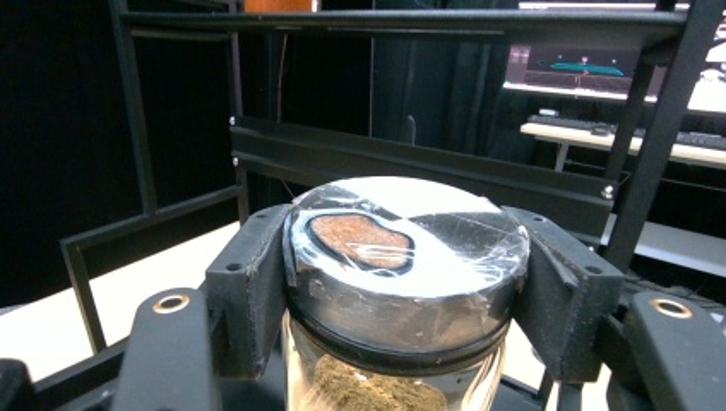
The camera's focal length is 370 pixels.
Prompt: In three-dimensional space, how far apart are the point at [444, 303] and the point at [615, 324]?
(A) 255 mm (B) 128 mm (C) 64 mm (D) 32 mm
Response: (D)

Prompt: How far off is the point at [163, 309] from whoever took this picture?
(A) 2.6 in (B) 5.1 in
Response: (A)

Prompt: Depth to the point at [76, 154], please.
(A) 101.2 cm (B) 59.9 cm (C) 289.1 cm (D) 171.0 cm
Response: (A)

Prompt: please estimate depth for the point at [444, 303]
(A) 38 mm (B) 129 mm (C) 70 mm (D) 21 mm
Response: (C)

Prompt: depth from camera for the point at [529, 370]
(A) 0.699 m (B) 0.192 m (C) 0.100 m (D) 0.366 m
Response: (D)

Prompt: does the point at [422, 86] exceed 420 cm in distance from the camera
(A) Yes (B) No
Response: (B)

